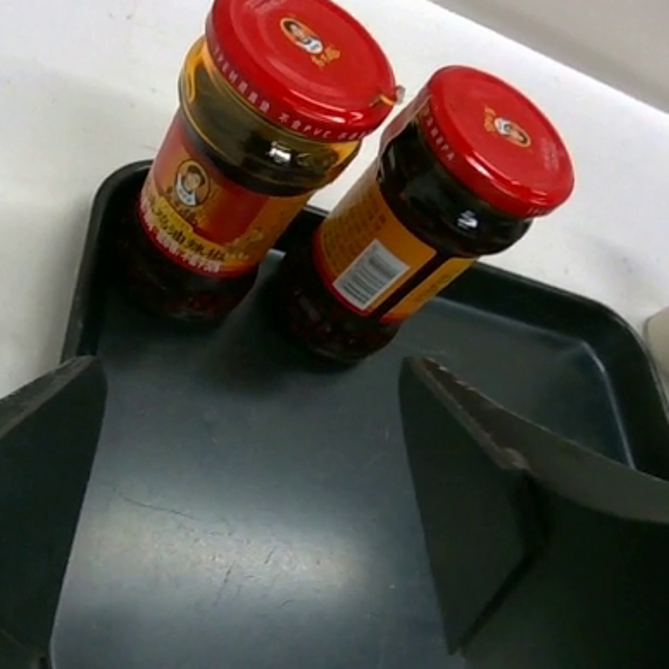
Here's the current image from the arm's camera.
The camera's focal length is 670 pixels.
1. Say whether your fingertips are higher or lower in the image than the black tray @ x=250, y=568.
Higher.
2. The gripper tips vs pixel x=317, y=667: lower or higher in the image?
Higher.
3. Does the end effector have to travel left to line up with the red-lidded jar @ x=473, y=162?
No.
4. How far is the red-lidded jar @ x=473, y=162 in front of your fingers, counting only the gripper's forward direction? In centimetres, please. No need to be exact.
9 centimetres.
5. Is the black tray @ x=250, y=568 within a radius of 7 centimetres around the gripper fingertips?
No.
